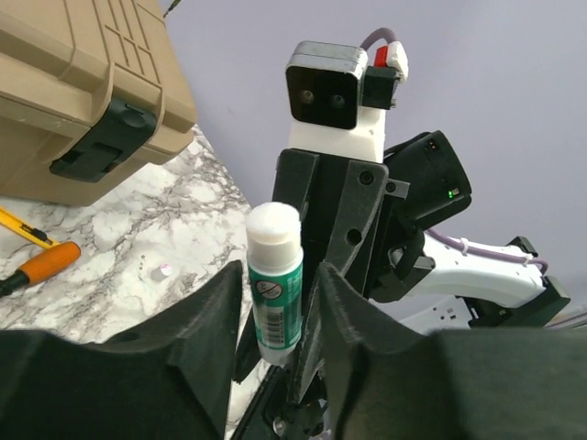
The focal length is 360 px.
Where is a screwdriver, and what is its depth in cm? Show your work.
Pixel: (46, 265)
Opposite edges: (32, 258), (44, 280)
Span in pixels = √((44 - 32)² + (280 - 258)²) = 25 px
Physical span ≈ 2.5 cm
Distance from the camera = focal length × physical span / span in pixels = 360 × 2.5 / 25 = 36.0 cm
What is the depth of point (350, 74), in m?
0.183
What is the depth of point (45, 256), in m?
0.379
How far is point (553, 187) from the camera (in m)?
0.697
